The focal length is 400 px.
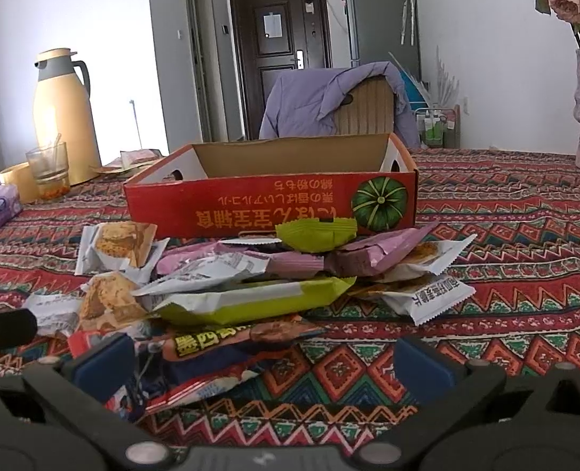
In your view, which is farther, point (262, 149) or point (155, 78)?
point (155, 78)

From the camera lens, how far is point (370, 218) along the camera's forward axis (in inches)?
16.27

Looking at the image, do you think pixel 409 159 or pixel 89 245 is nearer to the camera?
pixel 89 245

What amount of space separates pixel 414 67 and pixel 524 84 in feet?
6.38

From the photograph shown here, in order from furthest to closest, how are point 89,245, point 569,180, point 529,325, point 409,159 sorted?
1. point 569,180
2. point 409,159
3. point 89,245
4. point 529,325

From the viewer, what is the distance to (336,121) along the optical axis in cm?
133.3

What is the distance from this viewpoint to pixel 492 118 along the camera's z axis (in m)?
1.52

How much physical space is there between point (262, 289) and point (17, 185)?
68.9cm

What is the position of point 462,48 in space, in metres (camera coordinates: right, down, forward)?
(0.917, -0.981, 1.780)

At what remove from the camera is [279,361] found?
0.836ft

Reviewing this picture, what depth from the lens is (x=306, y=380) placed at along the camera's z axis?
0.24m

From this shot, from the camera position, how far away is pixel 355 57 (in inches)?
117.30

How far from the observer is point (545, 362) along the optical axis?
219mm

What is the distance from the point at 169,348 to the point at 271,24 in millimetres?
5027

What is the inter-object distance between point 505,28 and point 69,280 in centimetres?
159.5

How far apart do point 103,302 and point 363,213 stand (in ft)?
0.89

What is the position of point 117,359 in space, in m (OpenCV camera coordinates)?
(-0.052, 0.037, 0.108)

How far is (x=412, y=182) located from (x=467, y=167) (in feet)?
1.09

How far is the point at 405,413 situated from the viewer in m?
0.20

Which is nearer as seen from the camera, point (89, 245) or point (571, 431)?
point (571, 431)

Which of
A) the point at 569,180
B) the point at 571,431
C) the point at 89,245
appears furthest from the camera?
the point at 569,180

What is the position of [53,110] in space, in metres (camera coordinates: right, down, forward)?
(-0.506, -0.275, 0.715)

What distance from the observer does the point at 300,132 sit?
4.419ft
